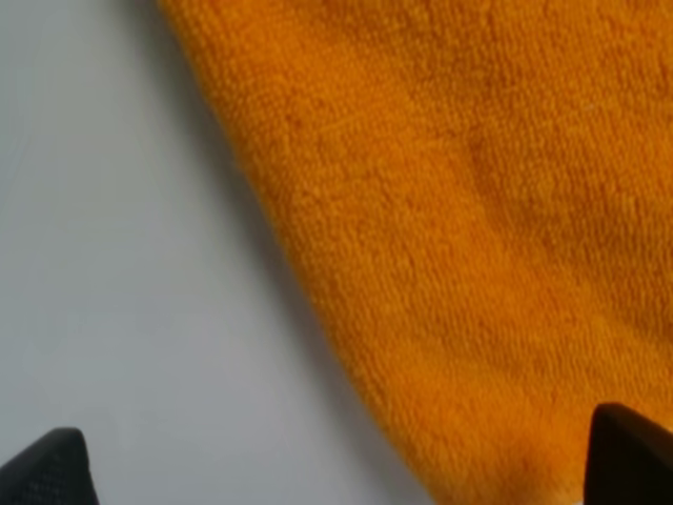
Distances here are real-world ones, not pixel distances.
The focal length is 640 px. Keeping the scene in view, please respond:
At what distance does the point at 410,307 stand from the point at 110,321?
6.6 centimetres

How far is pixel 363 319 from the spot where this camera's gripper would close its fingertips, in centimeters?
1.8

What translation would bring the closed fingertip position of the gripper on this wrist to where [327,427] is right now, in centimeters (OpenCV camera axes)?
(-0.5, 1.2, 3.5)

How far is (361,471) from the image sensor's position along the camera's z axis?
159mm

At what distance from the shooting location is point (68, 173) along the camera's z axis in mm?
128

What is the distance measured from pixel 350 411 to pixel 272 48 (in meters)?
0.086

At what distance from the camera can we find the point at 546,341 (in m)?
0.130

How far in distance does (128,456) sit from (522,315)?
97 millimetres

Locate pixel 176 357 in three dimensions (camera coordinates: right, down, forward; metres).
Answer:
(-0.037, 0.023, 0.145)

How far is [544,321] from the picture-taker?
12.9cm

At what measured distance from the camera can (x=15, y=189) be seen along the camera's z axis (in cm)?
12.8

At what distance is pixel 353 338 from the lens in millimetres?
123

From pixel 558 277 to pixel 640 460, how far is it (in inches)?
1.42

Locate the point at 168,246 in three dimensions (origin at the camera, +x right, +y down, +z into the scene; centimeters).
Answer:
(-3.6, -0.2, 13.5)

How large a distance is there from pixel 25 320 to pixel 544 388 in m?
0.111

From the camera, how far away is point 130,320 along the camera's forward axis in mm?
141

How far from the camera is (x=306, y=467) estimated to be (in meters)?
0.158

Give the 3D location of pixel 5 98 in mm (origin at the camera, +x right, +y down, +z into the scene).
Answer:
(-62, -29, 121)

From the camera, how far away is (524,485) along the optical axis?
134mm

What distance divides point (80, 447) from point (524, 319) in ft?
0.284

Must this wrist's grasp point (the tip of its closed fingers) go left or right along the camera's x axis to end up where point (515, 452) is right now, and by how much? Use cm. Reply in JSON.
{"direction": "right", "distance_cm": 3.4}
